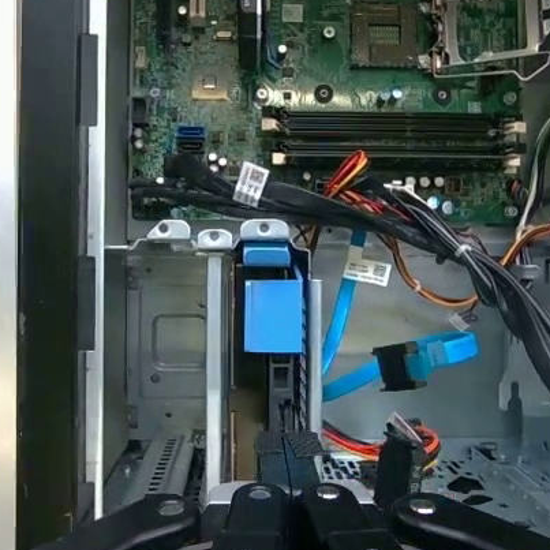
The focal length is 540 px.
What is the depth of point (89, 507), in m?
0.183
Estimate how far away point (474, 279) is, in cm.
27.4
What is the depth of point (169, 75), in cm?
33.8
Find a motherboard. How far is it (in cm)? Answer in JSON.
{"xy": [287, 30], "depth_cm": 34.1}
